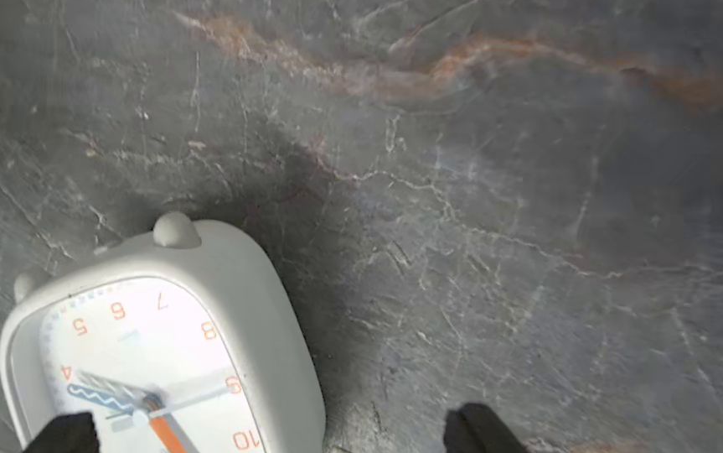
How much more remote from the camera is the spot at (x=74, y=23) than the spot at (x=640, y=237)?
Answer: 28 millimetres
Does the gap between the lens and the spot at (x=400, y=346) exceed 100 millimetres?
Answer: yes
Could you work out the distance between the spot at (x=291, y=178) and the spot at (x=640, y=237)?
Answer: 104 millimetres
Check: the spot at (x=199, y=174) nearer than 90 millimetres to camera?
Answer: no
